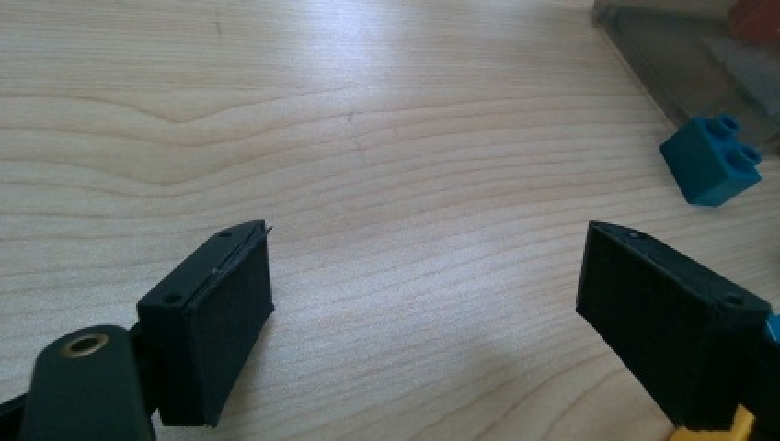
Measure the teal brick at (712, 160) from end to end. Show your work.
Actual size ≈ 3.4 cm
Edge pixels: (690, 122), (734, 196)
Size in the image = √((734 - 690)² + (196 - 122)²) = 86 px
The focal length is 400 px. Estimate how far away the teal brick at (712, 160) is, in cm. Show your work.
Distance = focal length · actual size / size in the image = 400 · 3.4 / 86 = 15.8 cm
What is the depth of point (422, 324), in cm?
11.1
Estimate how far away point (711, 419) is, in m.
0.060
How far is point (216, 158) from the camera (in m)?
0.124
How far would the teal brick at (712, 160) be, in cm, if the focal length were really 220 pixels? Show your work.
Distance = focal length · actual size / size in the image = 220 · 3.4 / 86 = 8.7 cm
